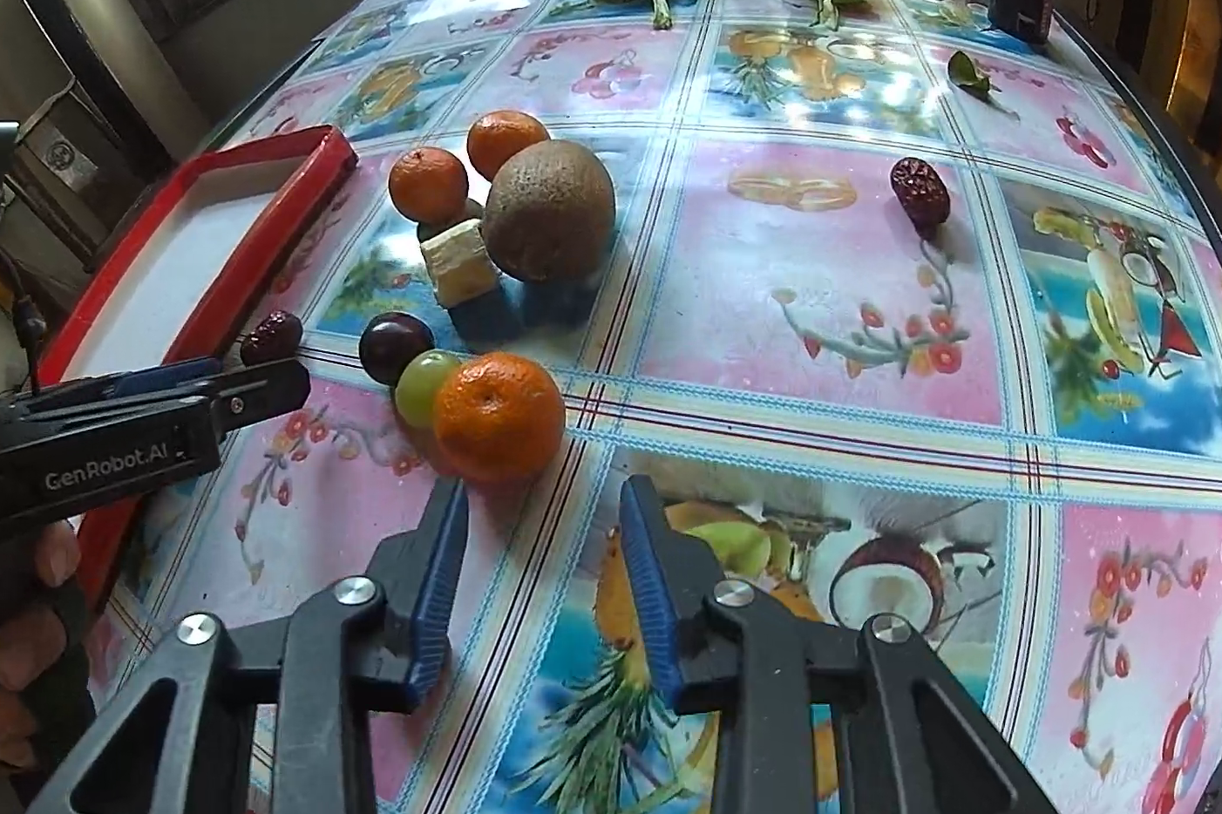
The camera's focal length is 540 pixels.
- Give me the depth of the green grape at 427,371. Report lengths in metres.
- about 0.163 m
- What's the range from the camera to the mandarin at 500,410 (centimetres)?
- about 13.7 cm
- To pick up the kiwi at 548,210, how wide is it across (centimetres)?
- about 4.4 cm
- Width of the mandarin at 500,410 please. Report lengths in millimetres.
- about 36 mm
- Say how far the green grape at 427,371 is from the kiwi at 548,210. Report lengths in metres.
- about 0.064 m
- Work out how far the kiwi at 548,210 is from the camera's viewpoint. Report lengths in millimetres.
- about 170 mm
